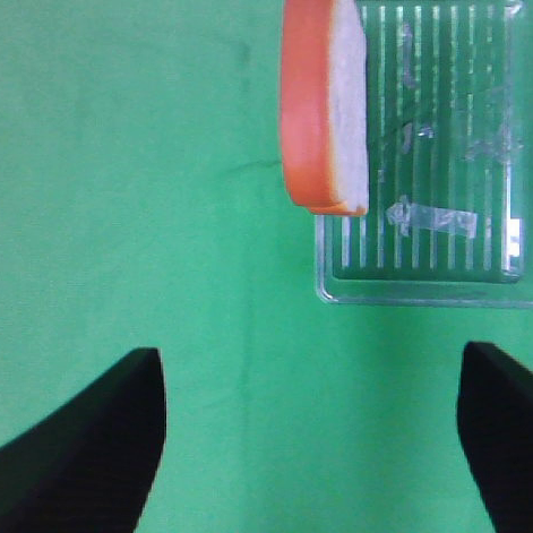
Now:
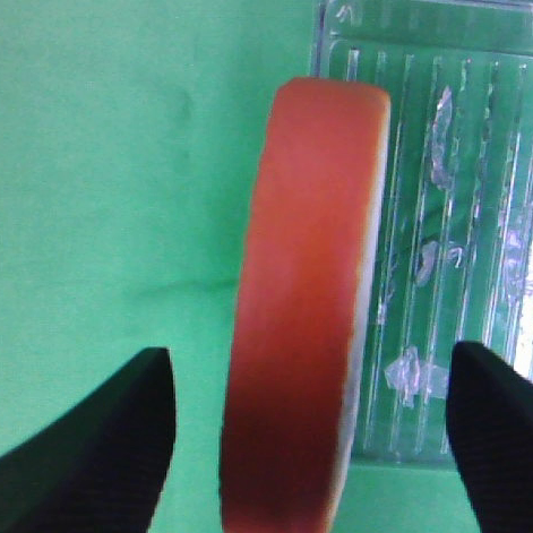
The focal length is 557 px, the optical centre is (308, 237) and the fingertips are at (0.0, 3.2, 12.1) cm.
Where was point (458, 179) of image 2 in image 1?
[422, 82]
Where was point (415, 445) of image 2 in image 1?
[413, 260]
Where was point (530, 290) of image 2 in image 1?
[478, 151]
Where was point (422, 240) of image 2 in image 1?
[403, 124]
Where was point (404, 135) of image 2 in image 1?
[384, 56]
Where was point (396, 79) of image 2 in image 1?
[375, 22]
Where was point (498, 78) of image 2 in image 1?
[439, 16]
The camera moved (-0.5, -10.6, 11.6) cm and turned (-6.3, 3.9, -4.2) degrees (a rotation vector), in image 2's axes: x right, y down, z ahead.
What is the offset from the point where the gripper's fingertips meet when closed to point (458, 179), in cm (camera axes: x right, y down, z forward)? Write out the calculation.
Same point in image 1: (422, 82)
Lens distortion: small
Without the rotation = (422, 82) rotated by (6.3, -3.9, 4.2) degrees = (400, 24)
Shift in y = 24 - 179 = -155 px
Pixels from centre = 24 - 237 = -213 px
Depth = (focal length × move down - pixels from centre × move ahead) / shift = (557 × (-10.6) - (-213) × 11.6) / (-155) = (-5904.2 - (-2470.8)) / (-155) = -3433.4 / (-155) = 22.2 cm
Right of the camera = (x - centre x) × depth / focal length = (458 - 308) × 22.2 / 557 = 6.0 cm
Down from the camera = (y - centre y) × depth / focal length = (179 - 237) × 22.2 / 557 = -2.3 cm
Offset = (right, down, depth) - fingertips = (6.0, -2.3, 22.2) - (0.0, 3.2, 12.1) = (6.0, -5.5, 10.1) cm
Between the fingers? no
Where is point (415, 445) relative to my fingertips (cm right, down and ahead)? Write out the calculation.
Same point in image 1: (413, 260)
Lens distortion: small
Without the rotation = (413, 260) rotated by (6.3, -3.9, 4.2) degrees = (375, 205)
Shift in y = 205 - 445 = -240 px
Pixels from centre = 205 - 237 = -32 px
Depth = (focal length × move down - pixels from centre × move ahead) / shift = (557 × (-10.6) - (-32) × 11.6) / (-240) = (-5904.2 - (-371.2)) / (-240) = -5533 / (-240) = 23.1 cm
Right of the camera = (x - centre x) × depth / focal length = (415 - 308) × 23.1 / 557 = 4.4 cm
Down from the camera = (y - centre y) × depth / focal length = (445 - 237) × 23.1 / 557 = 8.6 cm
Offset = (right, down, depth) - fingertips = (4.4, 8.6, 23.1) - (0.0, 3.2, 12.1) = (4.4, 5.4, 11.0) cm
Between the fingers? no
